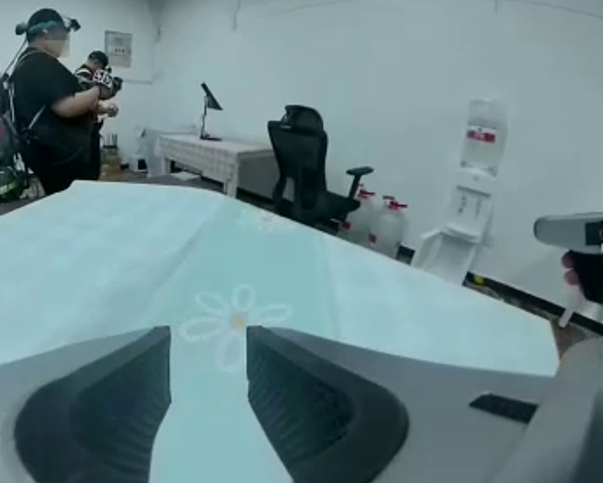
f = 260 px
quick check: the spot at pixel (6, 272) or the tablecloth at pixel (90, 247) closer to cam? -> spot at pixel (6, 272)
Depth estimate for the spot at pixel (42, 333), please. Answer in metres. -> 0.22
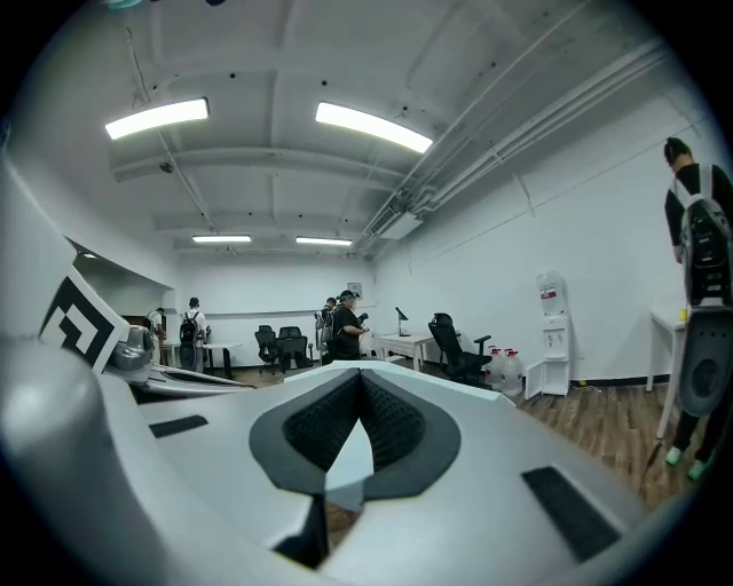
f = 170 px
quick check: the spot at pixel (278, 293) or the spot at pixel (343, 193) closer to cam? -> spot at pixel (343, 193)
Depth estimate for the spot at pixel (478, 323), please. Answer in metres. -> 2.28
